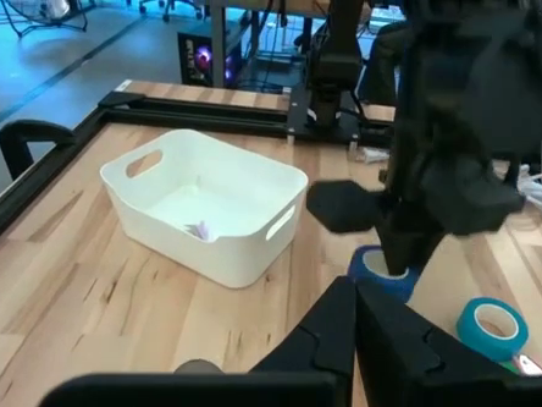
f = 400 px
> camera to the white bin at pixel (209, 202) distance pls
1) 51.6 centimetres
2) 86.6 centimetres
1)
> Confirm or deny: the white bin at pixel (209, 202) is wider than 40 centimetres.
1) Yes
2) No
2)
